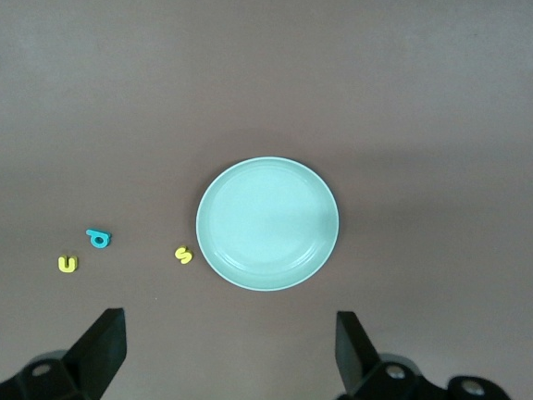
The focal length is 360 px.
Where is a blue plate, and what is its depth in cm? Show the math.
Location: (266, 221)
Edge pixels: (196, 224), (338, 224)
Span in pixels = 338 - 196 = 142 px
Physical span ≈ 19.7 cm
Distance = focal length * physical span / span in pixels = 360 * 19.7 / 142 = 49.9 cm
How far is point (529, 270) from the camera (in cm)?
55.0
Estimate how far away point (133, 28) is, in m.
0.448
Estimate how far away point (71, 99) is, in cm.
46.6
